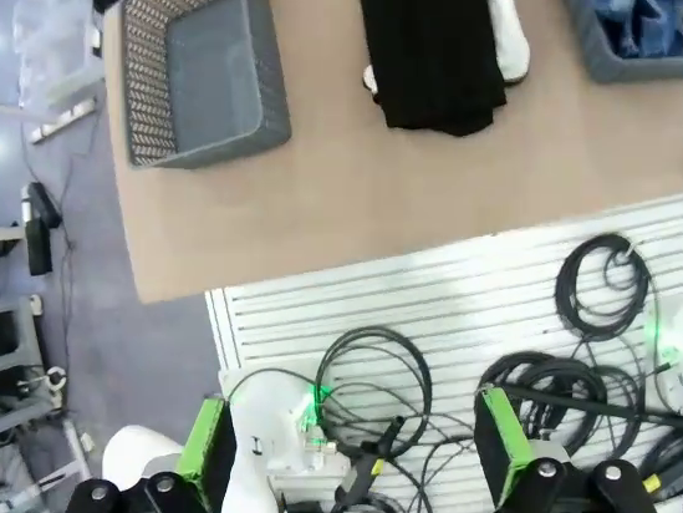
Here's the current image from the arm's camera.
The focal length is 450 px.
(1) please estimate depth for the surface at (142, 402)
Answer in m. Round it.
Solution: Around 1.83 m.
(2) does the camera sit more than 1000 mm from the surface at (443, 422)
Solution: No.
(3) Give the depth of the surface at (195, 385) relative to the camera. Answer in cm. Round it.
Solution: Around 175 cm.
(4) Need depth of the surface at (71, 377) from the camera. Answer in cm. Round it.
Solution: Around 194 cm.
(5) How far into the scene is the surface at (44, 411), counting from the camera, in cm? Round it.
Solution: Around 183 cm.
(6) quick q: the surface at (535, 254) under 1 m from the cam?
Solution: Yes.
